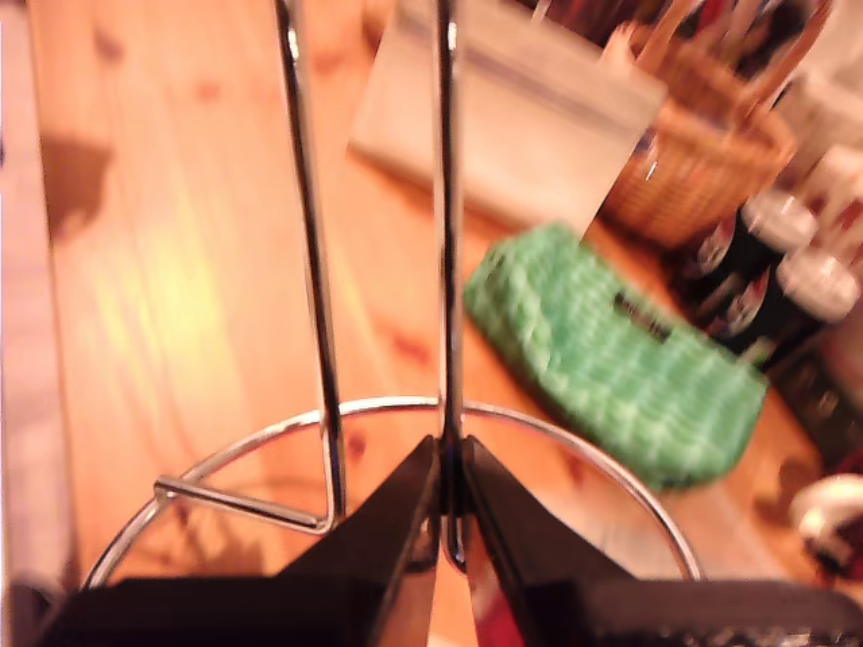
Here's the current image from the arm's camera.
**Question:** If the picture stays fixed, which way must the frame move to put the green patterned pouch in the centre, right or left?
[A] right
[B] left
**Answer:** A

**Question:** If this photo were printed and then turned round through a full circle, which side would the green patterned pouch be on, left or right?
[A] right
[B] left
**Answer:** A

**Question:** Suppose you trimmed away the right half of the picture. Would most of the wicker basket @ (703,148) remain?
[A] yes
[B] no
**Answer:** B

